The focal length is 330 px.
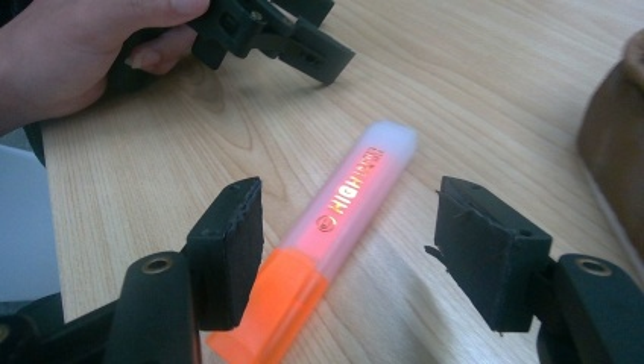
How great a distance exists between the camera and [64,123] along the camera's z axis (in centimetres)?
20.7

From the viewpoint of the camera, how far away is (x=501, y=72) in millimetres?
193

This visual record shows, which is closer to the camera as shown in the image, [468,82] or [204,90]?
[468,82]

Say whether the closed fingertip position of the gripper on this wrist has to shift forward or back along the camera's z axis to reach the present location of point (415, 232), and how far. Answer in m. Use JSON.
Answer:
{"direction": "forward", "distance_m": 0.022}

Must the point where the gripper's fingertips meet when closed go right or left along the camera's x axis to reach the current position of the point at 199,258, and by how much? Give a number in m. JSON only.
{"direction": "left", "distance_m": 0.034}

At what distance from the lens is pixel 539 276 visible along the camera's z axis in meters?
0.07

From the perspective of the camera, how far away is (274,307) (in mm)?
102

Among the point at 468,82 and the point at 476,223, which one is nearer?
the point at 476,223

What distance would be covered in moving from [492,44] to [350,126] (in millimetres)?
117

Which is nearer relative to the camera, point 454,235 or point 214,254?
point 214,254

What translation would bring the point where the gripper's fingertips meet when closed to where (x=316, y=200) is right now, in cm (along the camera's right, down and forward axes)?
(-1.1, 0.1, 2.4)

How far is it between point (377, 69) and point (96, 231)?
6.99 inches

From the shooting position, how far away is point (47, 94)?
177 millimetres

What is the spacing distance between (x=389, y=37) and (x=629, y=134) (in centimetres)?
15.2

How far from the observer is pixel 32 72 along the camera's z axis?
0.17m

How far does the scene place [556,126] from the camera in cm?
16.2

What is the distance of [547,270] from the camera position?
67mm

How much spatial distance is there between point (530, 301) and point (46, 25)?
0.703 ft

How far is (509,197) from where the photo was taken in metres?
0.14

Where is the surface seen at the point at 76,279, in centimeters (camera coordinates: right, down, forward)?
(-10.3, 4.1, 13.8)

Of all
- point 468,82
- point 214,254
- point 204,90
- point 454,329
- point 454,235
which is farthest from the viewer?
point 204,90

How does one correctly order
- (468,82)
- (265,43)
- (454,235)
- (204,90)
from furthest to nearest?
(204,90), (468,82), (265,43), (454,235)

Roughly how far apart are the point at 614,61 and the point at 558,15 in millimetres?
57

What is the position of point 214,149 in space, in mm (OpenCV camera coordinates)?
(-57, -17, 178)

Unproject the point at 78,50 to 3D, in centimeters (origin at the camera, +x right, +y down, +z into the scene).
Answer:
(-11.6, -6.3, 15.7)

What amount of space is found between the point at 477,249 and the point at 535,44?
19.1 cm

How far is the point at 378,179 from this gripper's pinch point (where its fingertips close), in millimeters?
31
